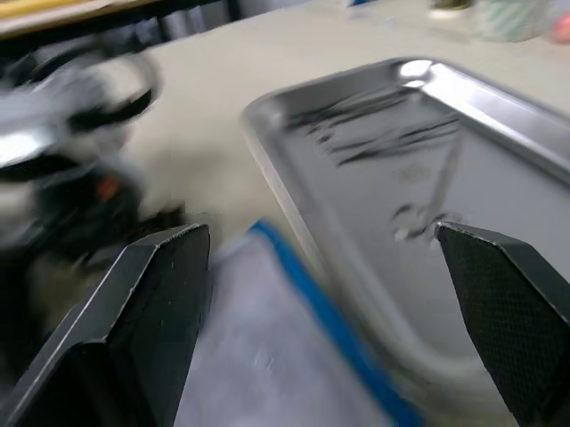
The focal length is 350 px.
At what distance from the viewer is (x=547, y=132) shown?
26.3 centimetres

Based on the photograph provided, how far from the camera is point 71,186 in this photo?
0.179 metres

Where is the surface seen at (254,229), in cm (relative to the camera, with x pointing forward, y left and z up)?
(23.7, 2.1, -1.3)

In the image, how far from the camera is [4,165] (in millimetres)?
147

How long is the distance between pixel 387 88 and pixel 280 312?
0.278 meters

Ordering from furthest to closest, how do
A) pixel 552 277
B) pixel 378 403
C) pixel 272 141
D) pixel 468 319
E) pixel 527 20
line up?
pixel 527 20 > pixel 272 141 > pixel 378 403 > pixel 468 319 > pixel 552 277

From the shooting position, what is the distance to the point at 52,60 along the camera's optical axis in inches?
7.39

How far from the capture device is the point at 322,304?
18.9 centimetres

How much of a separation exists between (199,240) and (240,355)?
0.104 meters

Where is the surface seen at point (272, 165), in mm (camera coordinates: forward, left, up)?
(290, 11, 37)

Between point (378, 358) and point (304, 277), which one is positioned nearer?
point (378, 358)

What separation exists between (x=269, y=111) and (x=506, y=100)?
206 millimetres

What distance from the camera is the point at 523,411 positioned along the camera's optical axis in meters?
0.066

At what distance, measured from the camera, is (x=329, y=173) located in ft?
0.942

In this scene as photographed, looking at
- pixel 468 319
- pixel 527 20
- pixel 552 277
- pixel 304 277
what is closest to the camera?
pixel 552 277

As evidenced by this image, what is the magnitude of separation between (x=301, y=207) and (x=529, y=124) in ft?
0.637

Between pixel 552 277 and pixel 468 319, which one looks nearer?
pixel 552 277

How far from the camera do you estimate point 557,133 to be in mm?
259

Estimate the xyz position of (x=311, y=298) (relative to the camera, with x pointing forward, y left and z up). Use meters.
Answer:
(0.193, -0.014, -0.048)

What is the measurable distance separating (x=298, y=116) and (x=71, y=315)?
1.038ft

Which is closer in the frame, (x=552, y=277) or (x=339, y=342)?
(x=552, y=277)

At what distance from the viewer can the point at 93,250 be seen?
0.205 meters
